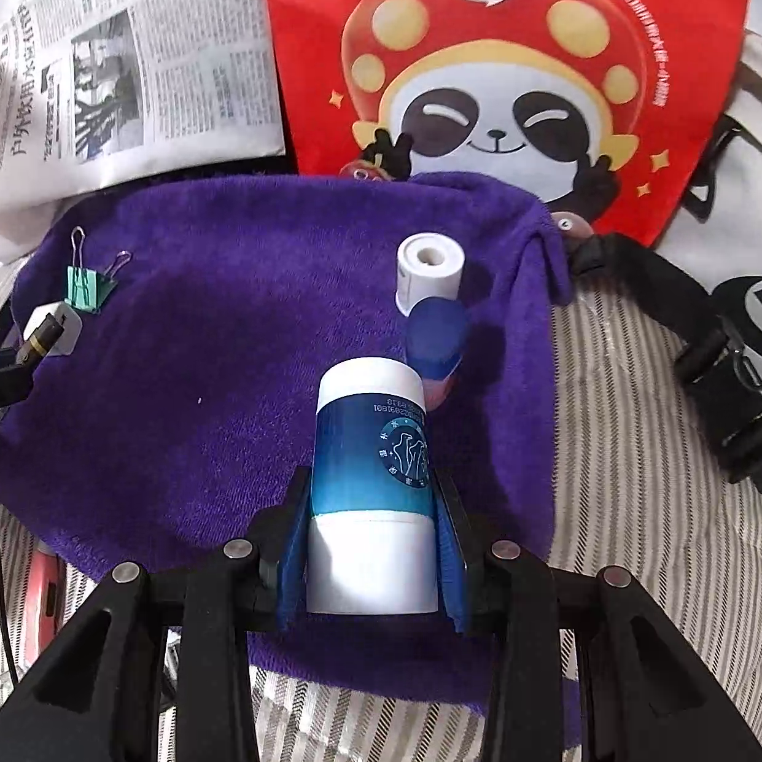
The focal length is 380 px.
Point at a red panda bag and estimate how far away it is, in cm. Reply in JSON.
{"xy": [556, 108], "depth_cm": 12.7}
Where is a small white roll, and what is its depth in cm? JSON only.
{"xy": [430, 258], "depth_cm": 16.0}
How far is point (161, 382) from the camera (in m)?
0.16
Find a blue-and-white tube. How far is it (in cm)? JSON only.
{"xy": [372, 527], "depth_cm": 9.0}
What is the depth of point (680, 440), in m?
0.14
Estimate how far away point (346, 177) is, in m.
0.18
